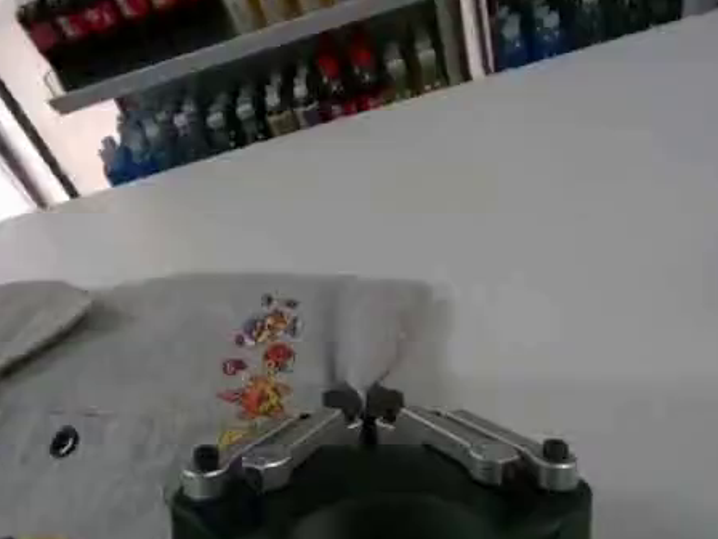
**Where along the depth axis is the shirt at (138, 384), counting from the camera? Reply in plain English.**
From the lens, the shirt at (138, 384) is about 10.9 inches away.

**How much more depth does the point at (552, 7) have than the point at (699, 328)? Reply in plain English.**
From the camera, the point at (552, 7) is more distant than the point at (699, 328) by 38.6 inches.

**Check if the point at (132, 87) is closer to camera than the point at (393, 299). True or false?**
False.

